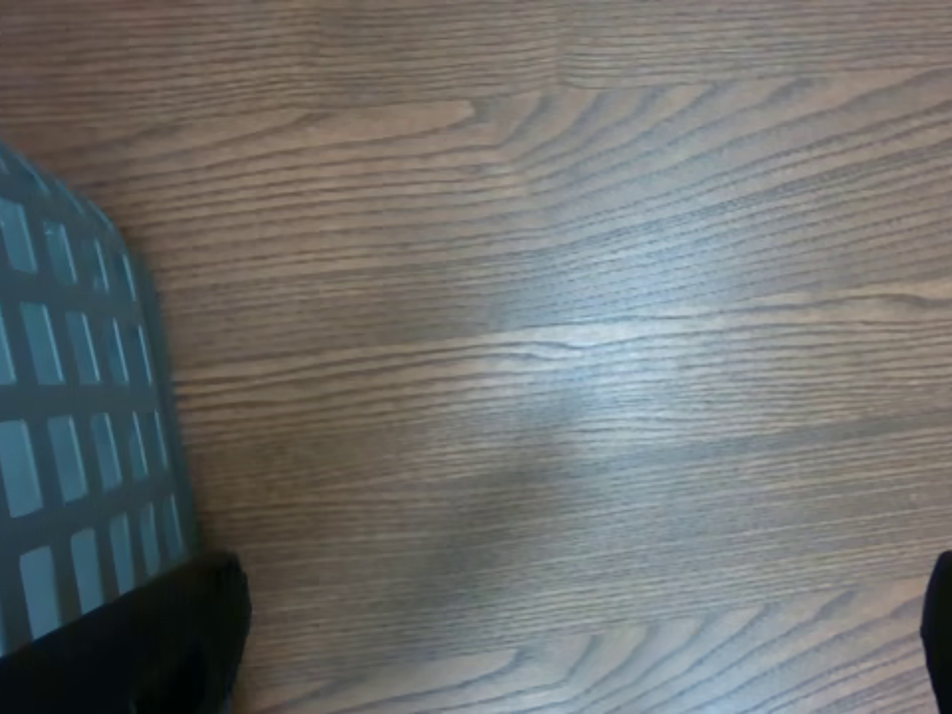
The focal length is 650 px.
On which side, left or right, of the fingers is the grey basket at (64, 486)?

Left

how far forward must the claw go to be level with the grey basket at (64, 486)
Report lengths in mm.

89 mm

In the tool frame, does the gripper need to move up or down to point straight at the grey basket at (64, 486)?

Down

